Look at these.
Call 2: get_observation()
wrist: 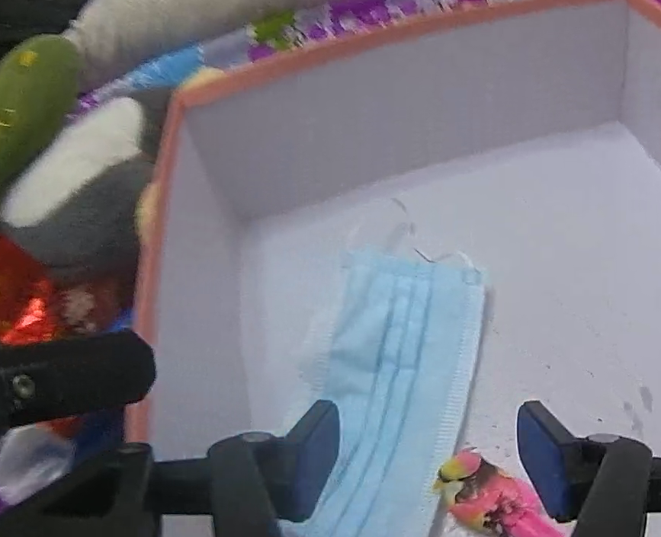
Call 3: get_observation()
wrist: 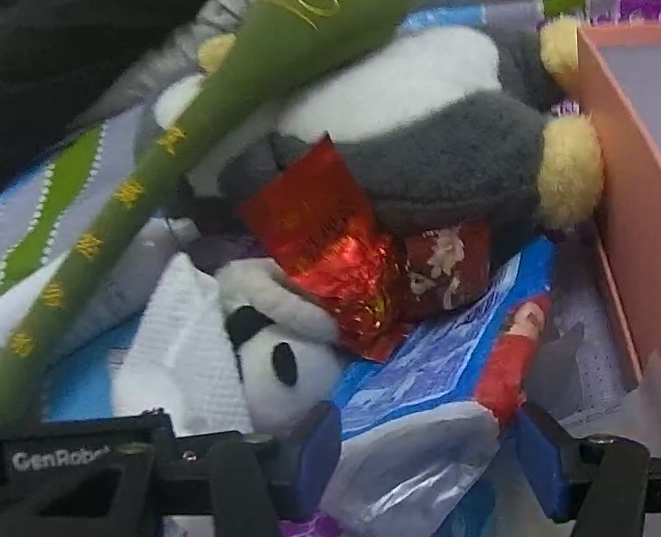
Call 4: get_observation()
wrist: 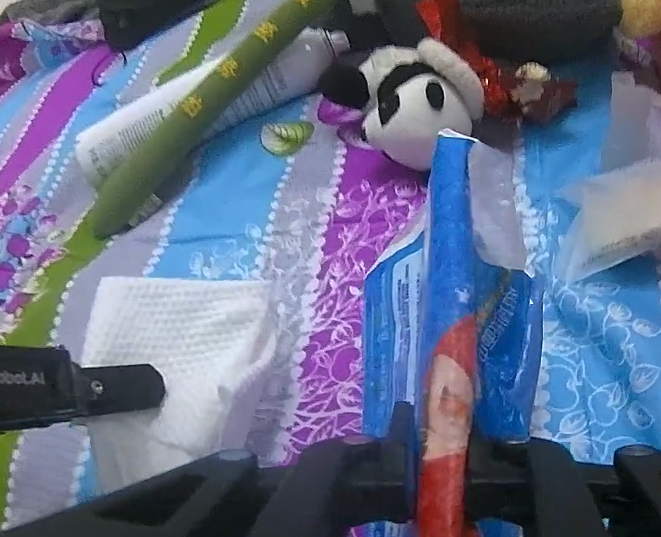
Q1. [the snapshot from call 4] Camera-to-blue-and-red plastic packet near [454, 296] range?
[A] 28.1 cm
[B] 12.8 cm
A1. B

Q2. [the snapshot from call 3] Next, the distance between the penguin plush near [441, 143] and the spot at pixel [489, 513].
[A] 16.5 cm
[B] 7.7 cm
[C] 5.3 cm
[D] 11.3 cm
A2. A

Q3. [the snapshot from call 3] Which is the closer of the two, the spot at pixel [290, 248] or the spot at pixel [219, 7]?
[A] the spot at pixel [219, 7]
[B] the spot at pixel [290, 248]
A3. B

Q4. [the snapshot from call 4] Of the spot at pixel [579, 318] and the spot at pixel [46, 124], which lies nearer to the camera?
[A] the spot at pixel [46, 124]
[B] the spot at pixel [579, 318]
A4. B

